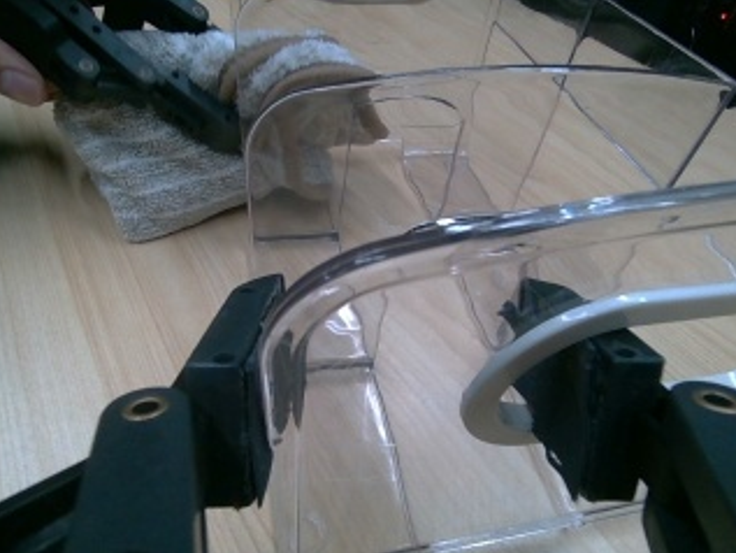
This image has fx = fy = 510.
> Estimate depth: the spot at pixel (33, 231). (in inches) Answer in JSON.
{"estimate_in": 10.0}
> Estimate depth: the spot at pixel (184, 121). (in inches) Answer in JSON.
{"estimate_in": 9.0}
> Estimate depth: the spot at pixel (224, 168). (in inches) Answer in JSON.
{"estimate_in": 9.9}
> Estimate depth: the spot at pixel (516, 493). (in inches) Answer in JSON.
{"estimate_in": 7.3}
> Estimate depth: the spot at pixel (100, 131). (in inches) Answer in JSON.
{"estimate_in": 9.2}
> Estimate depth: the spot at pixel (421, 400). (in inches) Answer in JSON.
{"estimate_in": 8.2}
